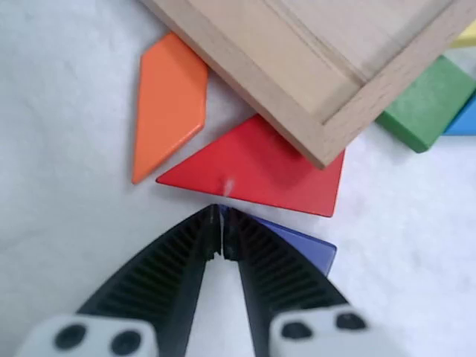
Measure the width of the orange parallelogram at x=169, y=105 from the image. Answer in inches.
Maybe 1.1 in.

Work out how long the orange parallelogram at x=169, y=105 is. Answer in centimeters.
Roughly 5.0 cm.

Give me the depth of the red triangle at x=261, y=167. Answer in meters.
The camera is 0.136 m from the red triangle at x=261, y=167.

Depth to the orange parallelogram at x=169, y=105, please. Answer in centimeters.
Around 13.5 cm.

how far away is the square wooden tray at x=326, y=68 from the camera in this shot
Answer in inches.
5.2 in.

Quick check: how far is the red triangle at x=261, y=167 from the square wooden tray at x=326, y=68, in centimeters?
I'd say 4.6 cm.

